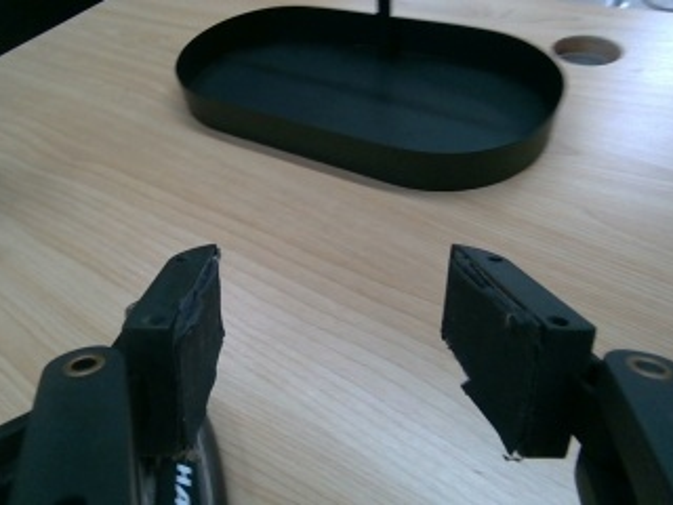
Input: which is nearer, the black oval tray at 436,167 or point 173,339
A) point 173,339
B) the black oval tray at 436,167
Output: A
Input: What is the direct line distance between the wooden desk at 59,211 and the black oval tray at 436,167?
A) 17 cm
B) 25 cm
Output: B
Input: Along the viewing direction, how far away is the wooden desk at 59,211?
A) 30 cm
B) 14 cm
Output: A
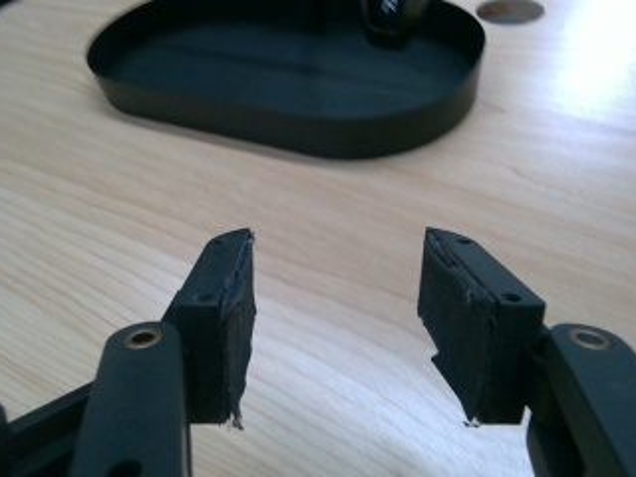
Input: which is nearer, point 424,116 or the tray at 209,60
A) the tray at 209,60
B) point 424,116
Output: B
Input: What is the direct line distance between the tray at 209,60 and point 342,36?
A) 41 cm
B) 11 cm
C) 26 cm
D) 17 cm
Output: B
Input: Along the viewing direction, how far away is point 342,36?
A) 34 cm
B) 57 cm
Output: A
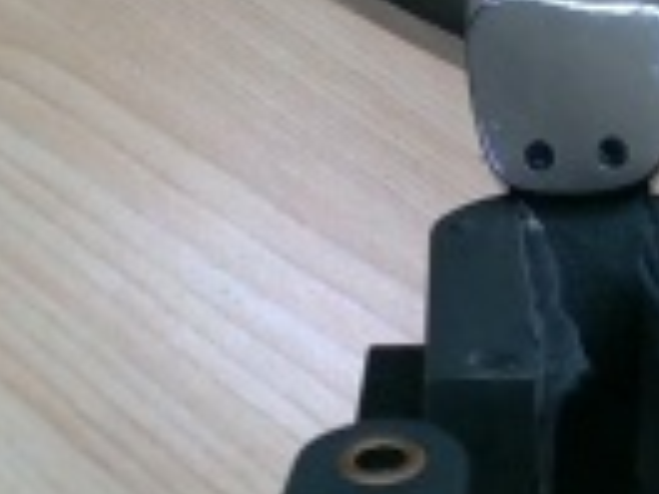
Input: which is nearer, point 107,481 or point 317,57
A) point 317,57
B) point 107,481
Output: B
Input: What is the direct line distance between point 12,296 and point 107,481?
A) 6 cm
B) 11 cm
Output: A
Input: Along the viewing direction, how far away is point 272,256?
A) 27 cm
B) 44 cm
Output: A
